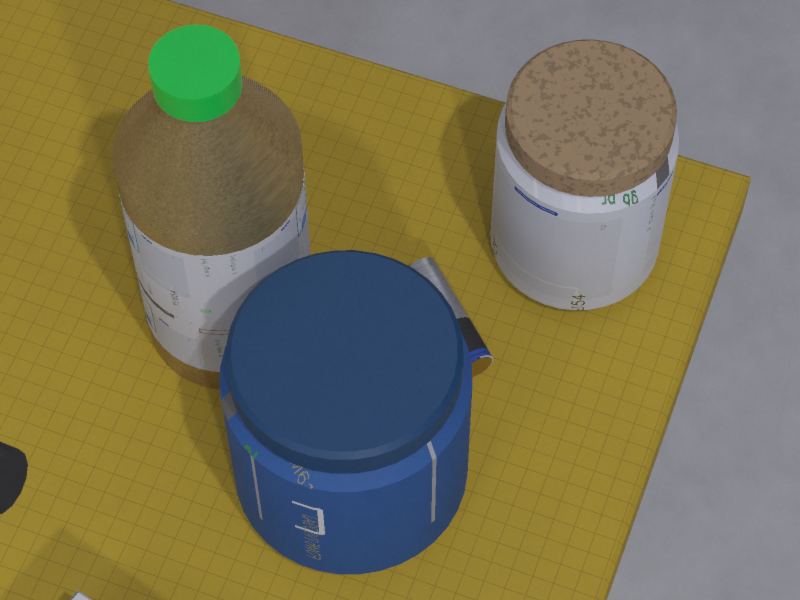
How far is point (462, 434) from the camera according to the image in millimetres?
746

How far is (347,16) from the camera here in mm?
1797

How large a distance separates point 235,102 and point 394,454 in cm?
12.8

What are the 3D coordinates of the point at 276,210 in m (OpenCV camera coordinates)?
(-0.043, -0.031, 0.738)

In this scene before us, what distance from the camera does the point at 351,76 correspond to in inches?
35.61

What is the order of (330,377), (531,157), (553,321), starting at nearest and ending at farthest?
(330,377), (531,157), (553,321)

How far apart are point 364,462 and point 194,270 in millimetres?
97

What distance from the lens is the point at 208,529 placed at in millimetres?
802

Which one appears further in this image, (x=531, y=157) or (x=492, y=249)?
(x=492, y=249)

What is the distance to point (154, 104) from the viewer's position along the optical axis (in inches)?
28.24

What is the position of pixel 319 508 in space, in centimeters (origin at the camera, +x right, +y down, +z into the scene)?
(-2.8, 7.2, 73.7)

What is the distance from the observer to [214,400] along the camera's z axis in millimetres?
829

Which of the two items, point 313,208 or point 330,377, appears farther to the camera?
point 313,208

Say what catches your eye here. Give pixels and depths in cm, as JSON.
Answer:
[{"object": "bottle", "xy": [206, 194], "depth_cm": 72.1}]

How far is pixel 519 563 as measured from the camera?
795mm

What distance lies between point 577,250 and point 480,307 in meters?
0.06

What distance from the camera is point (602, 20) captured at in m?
1.79

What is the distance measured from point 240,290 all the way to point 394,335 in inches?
2.68
